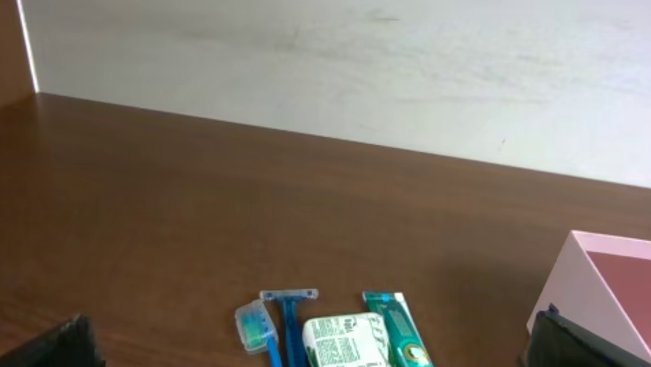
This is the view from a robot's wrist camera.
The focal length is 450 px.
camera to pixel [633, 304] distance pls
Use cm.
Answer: 33.3 centimeters
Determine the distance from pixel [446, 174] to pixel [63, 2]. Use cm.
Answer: 59.0 centimeters
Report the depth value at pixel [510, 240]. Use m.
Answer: 0.459 meters
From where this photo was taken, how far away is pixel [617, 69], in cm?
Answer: 54.2 centimeters
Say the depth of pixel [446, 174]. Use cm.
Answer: 57.9 centimeters
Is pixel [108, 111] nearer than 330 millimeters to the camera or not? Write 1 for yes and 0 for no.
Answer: 0
